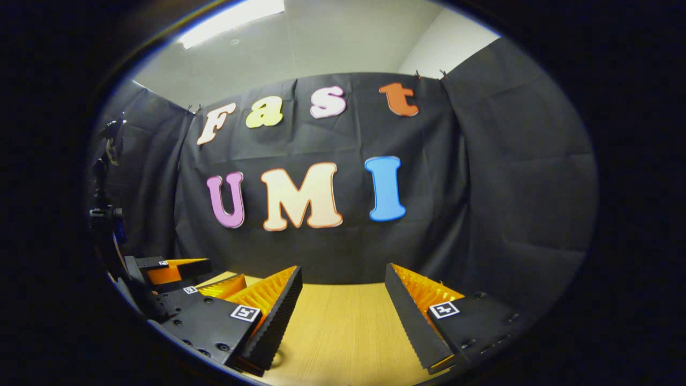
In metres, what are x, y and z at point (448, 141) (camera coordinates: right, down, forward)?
(0.586, -0.356, 0.772)

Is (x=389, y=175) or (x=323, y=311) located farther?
(x=389, y=175)

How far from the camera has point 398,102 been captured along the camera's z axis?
2.700 ft

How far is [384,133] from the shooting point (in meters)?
0.81

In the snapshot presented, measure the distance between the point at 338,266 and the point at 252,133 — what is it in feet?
3.08

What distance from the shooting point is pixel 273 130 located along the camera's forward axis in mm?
826

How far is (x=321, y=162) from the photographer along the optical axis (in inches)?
31.25

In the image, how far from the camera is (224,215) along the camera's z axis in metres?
0.77

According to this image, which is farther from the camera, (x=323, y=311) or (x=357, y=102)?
(x=357, y=102)

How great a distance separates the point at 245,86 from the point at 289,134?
84.4 centimetres

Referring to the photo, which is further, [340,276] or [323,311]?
[340,276]

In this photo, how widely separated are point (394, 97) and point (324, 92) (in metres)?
0.42

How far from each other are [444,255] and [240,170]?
47.46 inches

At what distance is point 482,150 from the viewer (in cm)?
65.4

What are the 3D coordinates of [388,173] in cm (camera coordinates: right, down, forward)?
(21.6, -12.8, 78.2)

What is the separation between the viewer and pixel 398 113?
0.82m

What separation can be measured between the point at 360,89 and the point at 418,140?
50.2 cm

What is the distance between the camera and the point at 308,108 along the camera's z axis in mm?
840

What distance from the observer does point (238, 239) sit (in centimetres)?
77.1

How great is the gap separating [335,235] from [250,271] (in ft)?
1.79

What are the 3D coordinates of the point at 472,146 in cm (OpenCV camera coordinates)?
(73.0, -32.9, 71.3)
